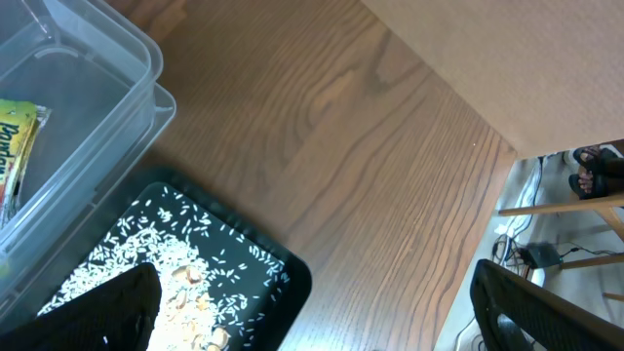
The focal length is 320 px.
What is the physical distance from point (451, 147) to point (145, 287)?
1.397ft

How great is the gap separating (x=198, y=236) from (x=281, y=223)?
0.274 feet

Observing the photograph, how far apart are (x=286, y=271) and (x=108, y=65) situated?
0.258 metres

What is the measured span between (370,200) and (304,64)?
0.178 m

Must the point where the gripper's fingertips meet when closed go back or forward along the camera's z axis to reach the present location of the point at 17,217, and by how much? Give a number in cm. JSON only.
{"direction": "forward", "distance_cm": 8.5}

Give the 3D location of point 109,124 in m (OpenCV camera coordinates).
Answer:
(-0.133, -0.033, 0.209)

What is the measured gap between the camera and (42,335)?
59 millimetres

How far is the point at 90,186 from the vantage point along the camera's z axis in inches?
10.34

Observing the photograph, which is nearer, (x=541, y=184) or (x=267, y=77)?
(x=267, y=77)

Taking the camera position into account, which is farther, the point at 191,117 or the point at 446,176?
the point at 446,176

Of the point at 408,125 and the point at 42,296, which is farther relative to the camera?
the point at 408,125

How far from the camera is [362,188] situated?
1.229 feet

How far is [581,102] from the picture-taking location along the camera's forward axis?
359 mm

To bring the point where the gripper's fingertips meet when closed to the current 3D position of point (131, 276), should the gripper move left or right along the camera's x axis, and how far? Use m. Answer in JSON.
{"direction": "left", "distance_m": 0.048}

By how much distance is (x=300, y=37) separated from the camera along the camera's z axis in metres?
0.377

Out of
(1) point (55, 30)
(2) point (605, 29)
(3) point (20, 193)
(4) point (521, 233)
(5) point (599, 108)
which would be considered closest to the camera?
(3) point (20, 193)

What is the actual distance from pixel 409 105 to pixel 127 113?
1.081 ft

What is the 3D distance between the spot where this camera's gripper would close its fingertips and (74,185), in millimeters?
213

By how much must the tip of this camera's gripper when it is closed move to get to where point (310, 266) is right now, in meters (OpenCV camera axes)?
(0.002, 0.064, 0.243)

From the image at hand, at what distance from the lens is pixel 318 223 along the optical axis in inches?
13.75

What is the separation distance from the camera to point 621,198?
1.195m

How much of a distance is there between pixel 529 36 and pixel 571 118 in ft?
0.406

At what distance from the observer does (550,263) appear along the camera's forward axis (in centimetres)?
158.8

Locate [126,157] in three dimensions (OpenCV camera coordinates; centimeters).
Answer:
(-16.9, -1.5, 29.0)

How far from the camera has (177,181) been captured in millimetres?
302

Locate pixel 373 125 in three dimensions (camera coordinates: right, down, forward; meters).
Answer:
(0.081, -0.061, 0.394)

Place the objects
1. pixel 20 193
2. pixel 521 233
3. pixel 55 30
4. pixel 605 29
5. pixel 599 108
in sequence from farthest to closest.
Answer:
1. pixel 521 233
2. pixel 599 108
3. pixel 605 29
4. pixel 55 30
5. pixel 20 193
